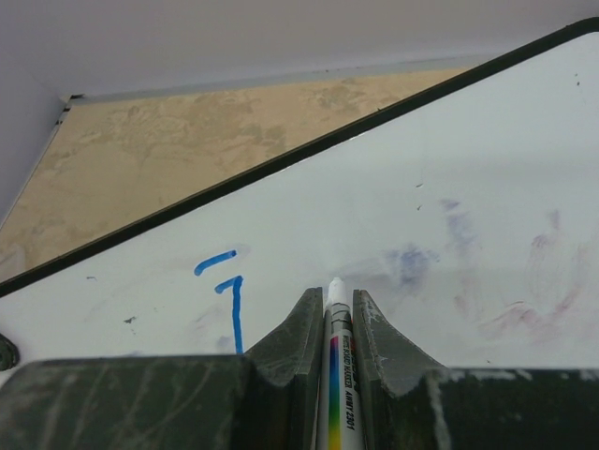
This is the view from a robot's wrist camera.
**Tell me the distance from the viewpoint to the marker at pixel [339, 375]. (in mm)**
About 97 mm.

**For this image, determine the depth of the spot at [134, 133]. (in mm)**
About 643 mm.

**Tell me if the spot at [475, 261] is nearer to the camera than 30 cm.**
Yes.

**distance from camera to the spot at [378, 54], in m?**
About 0.522 m.

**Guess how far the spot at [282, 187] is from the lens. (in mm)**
About 181 mm.

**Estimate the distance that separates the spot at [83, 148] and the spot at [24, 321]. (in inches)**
About 21.2 in.

